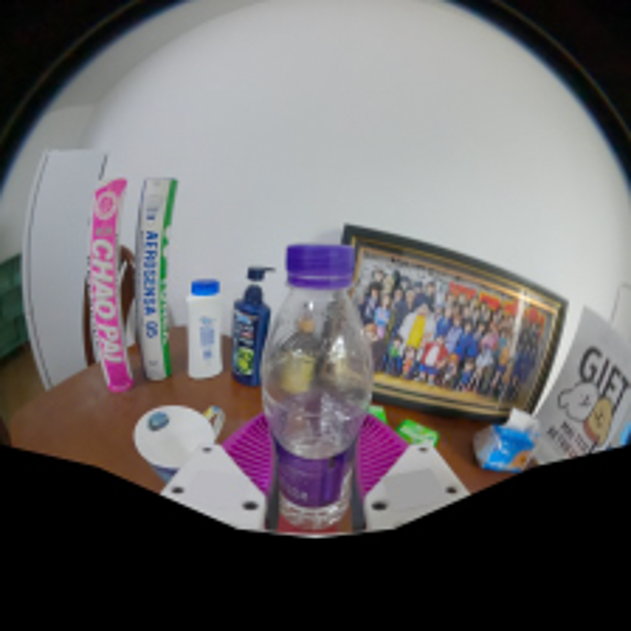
- Give the depth of the dark blue bottle at (254, 325) relative to the camera. [mm] Tell me briefly.
- 436 mm.
- Give the depth of the small white bottle at (204, 328) relative to the camera. [mm] Tell me briefly.
- 434 mm.
- Give the depth of the spot at pixel (201, 159) relative to the camera. [mm] Tell me briefly.
- 555 mm.
